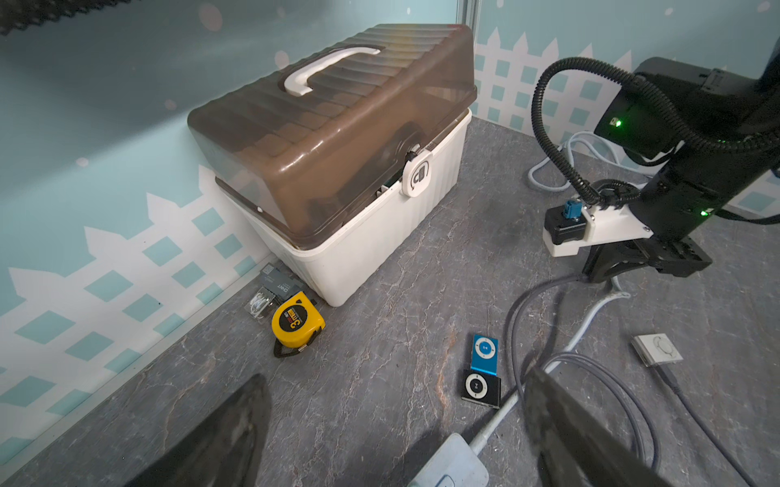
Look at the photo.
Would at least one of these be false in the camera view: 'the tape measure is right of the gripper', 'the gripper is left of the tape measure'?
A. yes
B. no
A
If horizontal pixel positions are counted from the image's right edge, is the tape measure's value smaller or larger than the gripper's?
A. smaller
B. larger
B
